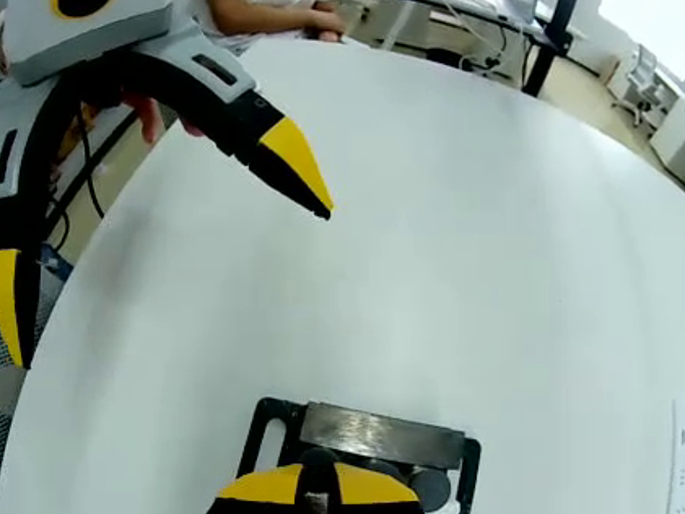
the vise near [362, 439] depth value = 0.14 m.
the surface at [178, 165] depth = 0.29 m.
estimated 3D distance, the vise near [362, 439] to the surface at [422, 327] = 0.10 m.
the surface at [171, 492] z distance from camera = 0.15 m.
